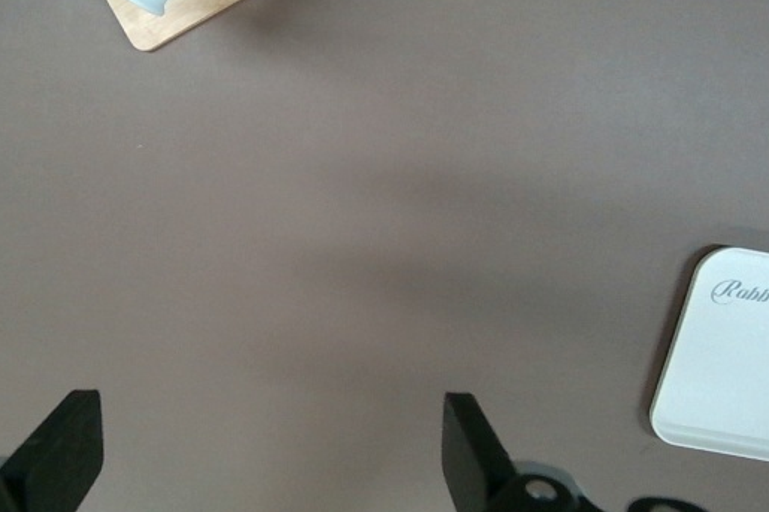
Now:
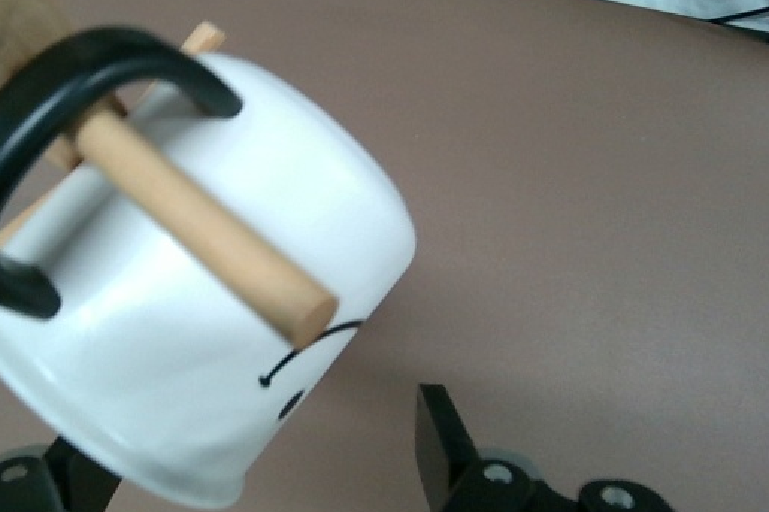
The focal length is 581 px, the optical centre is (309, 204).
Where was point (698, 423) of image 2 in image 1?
[542, 70]
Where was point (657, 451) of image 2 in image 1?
[508, 90]
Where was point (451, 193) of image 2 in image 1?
out of view
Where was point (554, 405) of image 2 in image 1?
[437, 56]
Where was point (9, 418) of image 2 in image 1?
[49, 65]
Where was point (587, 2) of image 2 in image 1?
out of view
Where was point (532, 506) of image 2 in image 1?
on the gripper
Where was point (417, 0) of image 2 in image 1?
out of view
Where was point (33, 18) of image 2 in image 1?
out of view
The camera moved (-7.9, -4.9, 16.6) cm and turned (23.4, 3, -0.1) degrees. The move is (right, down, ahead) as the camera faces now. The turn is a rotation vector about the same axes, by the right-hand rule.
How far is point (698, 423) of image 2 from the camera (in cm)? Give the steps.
Same point in image 1: (542, 70)
Lens distortion: small
With the camera's turn undone = (542, 70) rotated by (-23.4, -3, 0.1) degrees = (505, 311)
Shift in x = 505 - 698 = -193 px
Pixels from centre = 505 - 309 = 196 px
Depth = (focal length * move right - pixels from centre * move ahead) / shift = (581 * (-7.9) - 196 * 16.6) / (-193) = (-4589.9 - 3253.6) / (-193) = -7843.5 / (-193) = 40.6 cm
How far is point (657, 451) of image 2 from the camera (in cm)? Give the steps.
Same point in image 1: (508, 90)
Lens distortion: small
With the camera's turn undone = (508, 90) rotated by (-23.4, -3, 0.1) degrees = (475, 331)
Shift in x = 475 - 657 = -182 px
Pixels from centre = 475 - 309 = 166 px
Depth = (focal length * move right - pixels from centre * move ahead) / shift = (581 * (-7.9) - 166 * 16.6) / (-182) = (-4589.9 - 2755.6) / (-182) = -7345.5 / (-182) = 40.4 cm
